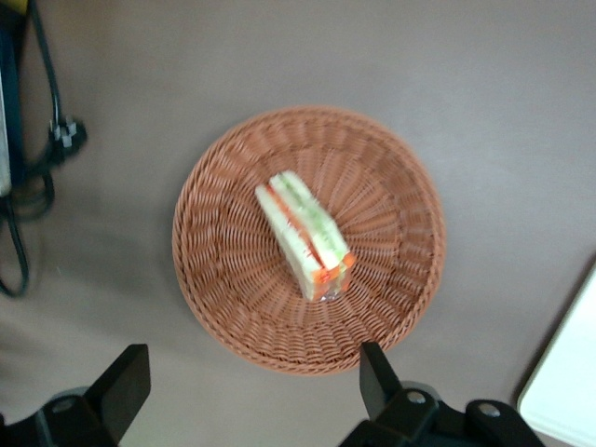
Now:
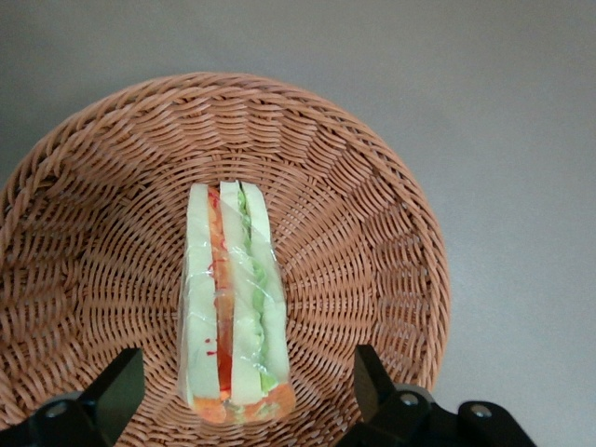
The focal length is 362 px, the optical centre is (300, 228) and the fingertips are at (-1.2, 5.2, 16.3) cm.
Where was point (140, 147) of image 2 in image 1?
[219, 184]
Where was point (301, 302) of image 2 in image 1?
[347, 222]
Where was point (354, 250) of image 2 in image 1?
[364, 176]
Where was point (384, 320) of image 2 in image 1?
[403, 208]
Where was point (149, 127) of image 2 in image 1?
[219, 171]
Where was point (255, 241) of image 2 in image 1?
[304, 199]
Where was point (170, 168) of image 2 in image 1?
[238, 185]
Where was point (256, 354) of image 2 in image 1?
[329, 246]
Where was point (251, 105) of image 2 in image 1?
[264, 130]
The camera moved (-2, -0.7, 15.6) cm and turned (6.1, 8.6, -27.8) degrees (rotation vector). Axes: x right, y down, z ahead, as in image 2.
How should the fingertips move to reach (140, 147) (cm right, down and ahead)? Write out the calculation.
Same point in image 1: (219, 184)
Lens distortion: small
Corrected for the turn = (219, 184) rotated by (-6.1, -8.6, 27.8) degrees = (185, 174)
Parallax in x = 185 - 140 = 45 px
Pixels from centre = 185 - 300 = -115 px
Depth = (focal length * move right - pixels from centre * move ahead) / parallax = (362 * (-2) - (-115) * 15.6) / 45 = (-724 - (-1794)) / 45 = 1070 / 45 = 23.8 cm
Right of the camera = (x - centre x) * depth / focal length = (140 - 300) * 23.8 / 362 = -10.5 cm
Down from the camera = (y - centre y) * depth / focal length = (147 - 228) * 23.8 / 362 = -5.3 cm
Offset = (right, down, depth) - fingertips = (-10.5, -5.3, 23.8) - (-1.2, 5.2, 16.3) = (-9.3, -10.5, 7.5) cm
Between the fingers? no
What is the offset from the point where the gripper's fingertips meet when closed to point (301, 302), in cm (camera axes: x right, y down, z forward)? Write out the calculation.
Same point in image 1: (347, 222)
Lens distortion: small
Corrected for the turn = (347, 222) rotated by (-6.1, -8.6, 27.8) degrees = (283, 269)
Parallax in y = 269 - 302 = -33 px
Pixels from centre = 269 - 228 = 41 px
Depth = (focal length * move down - pixels from centre * move ahead) / parallax = (362 * (-0.7) - 41 * 15.6) / (-33) = (-253.4 - 639.6) / (-33) = -893 / (-33) = 27.1 cm
Right of the camera = (x - centre x) * depth / focal length = (301 - 300) * 27.1 / 362 = 0.1 cm
Down from the camera = (y - centre y) * depth / focal length = (302 - 228) * 27.1 / 362 = 5.5 cm
Offset = (right, down, depth) - fingertips = (0.1, 5.5, 27.1) - (-1.2, 5.2, 16.3) = (1.3, 0.3, 10.8) cm
Between the fingers? no
